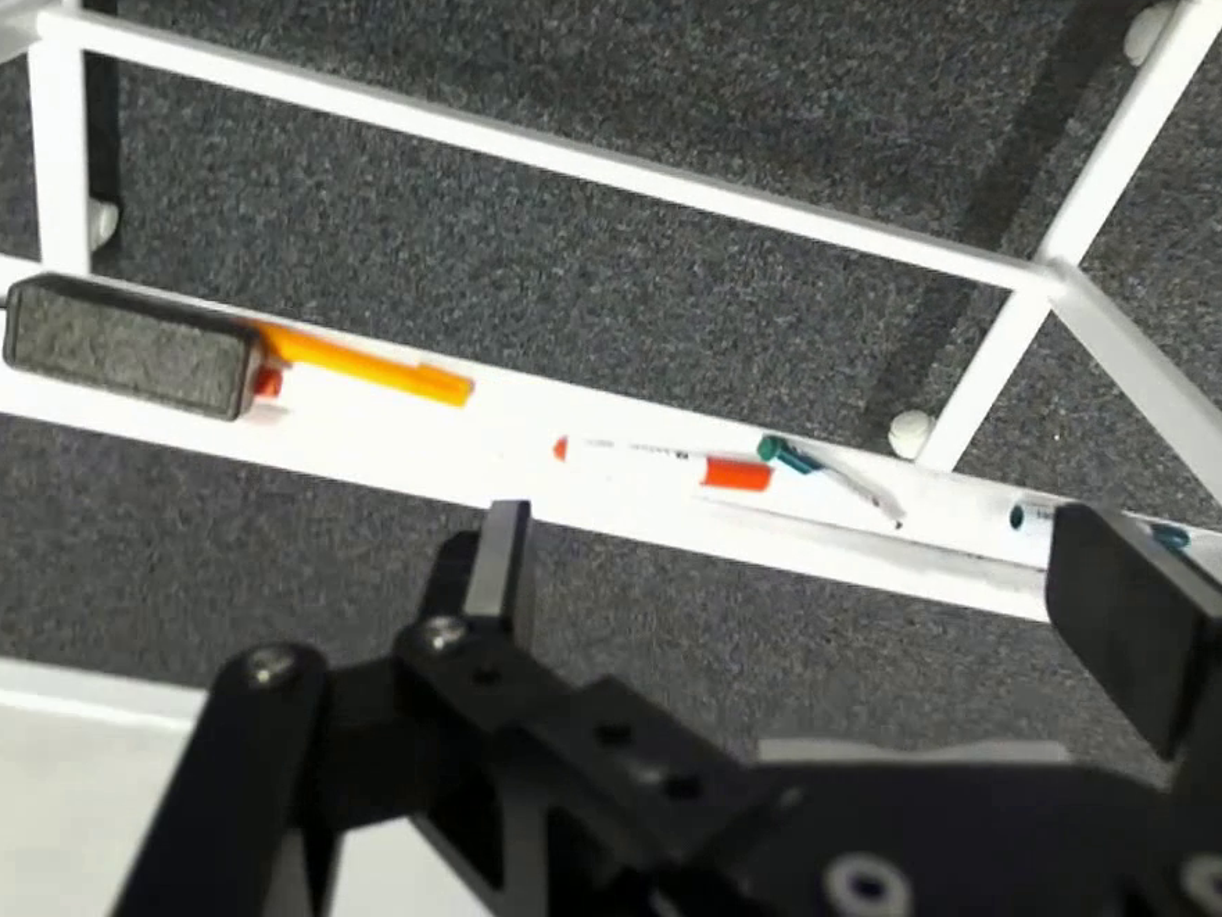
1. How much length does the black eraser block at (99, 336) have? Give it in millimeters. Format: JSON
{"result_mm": 132}
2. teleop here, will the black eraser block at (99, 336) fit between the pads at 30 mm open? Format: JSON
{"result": false}
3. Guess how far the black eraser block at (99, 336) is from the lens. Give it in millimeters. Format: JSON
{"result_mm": 506}
